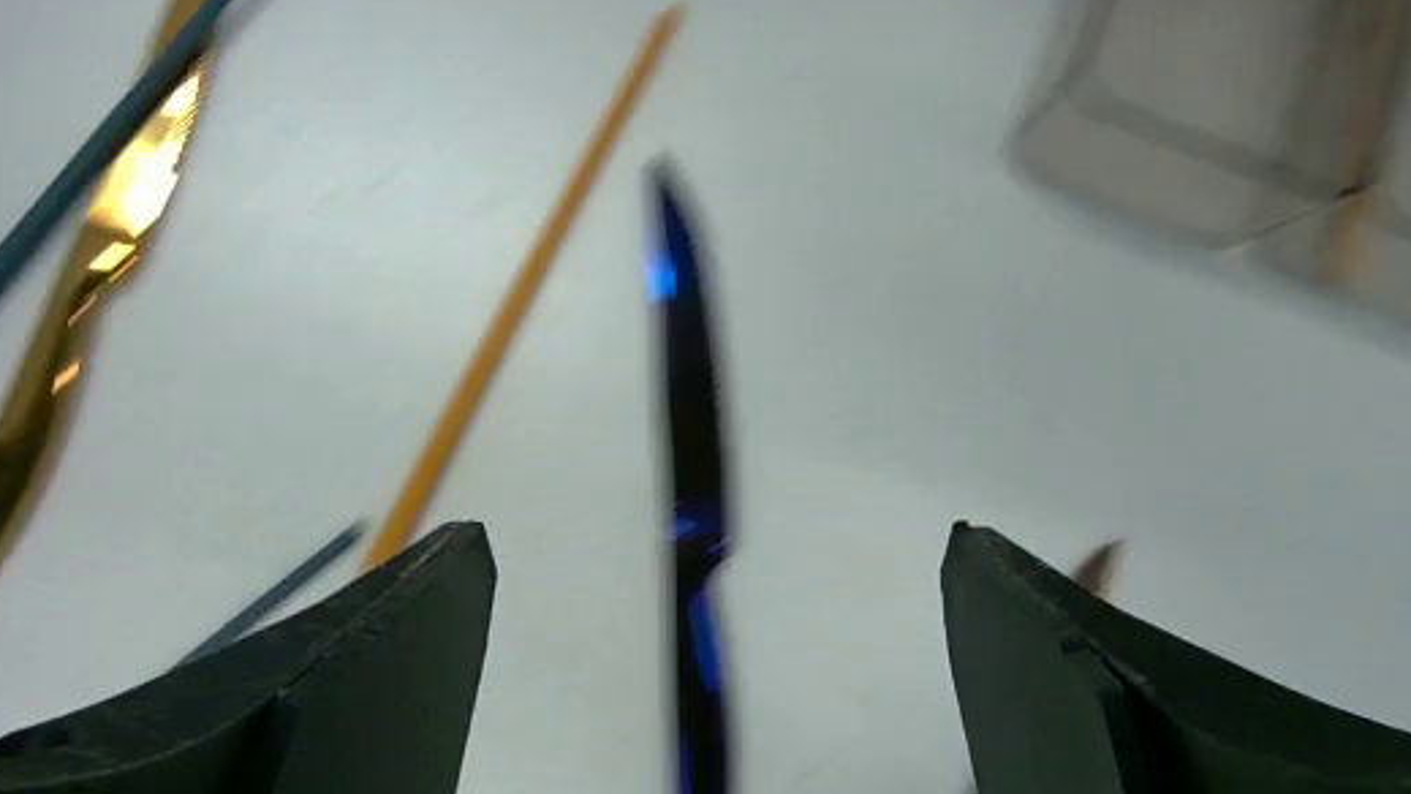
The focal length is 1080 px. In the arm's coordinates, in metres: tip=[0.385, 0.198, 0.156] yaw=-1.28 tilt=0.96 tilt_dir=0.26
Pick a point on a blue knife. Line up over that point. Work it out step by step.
Blue knife: at (700, 537)
Where the gripper would land: (699, 528)
Error right in the image ≈ 0.000 m
Error up in the image ≈ -0.002 m
Image right, in the arm's axes = (cos(yaw), sin(yaw)) = (cos(-1.28), sin(-1.28)) = (0.287, -0.958)
Image up, in the arm's axes = (-sin(yaw), cos(yaw)) = (0.958, 0.287)
Move = error right × image right + error up × image up = 0.000 × (0.287, -0.958) + (-0.002) × (0.958, 0.287) = (-0.002, -0.001) m
Goal = tip + move = (0.385, 0.198) + (-0.002, -0.001) = (0.383, 0.197) m
Length of the move = √((-0.002)² + (-0.001)²) = 0.002 m
Lined up before the move (within 0.02 m)? 0.002 < 0.02, so yes
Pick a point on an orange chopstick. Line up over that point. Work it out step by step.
Orange chopstick: at (458, 414)
Where the gripper would land: (699, 528)
Error right in the image ≈ -0.068 m
Error up in the image ≈ 0.032 m
Image right, in the arm's axes = (cos(yaw), sin(yaw)) = (cos(-1.28), sin(-1.28)) = (0.287, -0.958)
Image up, in the arm's axes = (-sin(yaw), cos(yaw)) = (0.958, 0.287)
Move = error right × image right + error up × image up = -0.068 × (0.287, -0.958) + 0.032 × (0.958, 0.287) = (0.011, 0.074) m
Goal = tip + move = (0.385, 0.198) + (0.011, 0.074) = (0.396, 0.272) m
Length of the move = √(0.011² + 0.074²) = 0.075 m
Lined up before the move (within 0.02 m)? 0.075 ≥ 0.02, so no
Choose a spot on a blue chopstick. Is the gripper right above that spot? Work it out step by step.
Blue chopstick: at (126, 118)
Where the gripper would land: (699, 528)
Error right in the image ≈ -0.164 m
Error up in the image ≈ 0.118 m
Image right, in the arm's axes = (cos(yaw), sin(yaw)) = (cos(-1.28), sin(-1.28)) = (0.287, -0.958)
Image up, in the arm's axes = (-sin(yaw), cos(yaw)) = (0.958, 0.287)
Move = error right × image right + error up × image up = -0.164 × (0.287, -0.958) + 0.118 × (0.958, 0.287) = (0.066, 0.191) m
Goal = tip + move = (0.385, 0.198) + (0.066, 0.191) = (0.451, 0.389) m
Length of the move = √(0.066² + 0.191²) = 0.202 m
Lined up (within 0.02 m)? 0.202 ≥ 0.02, so no
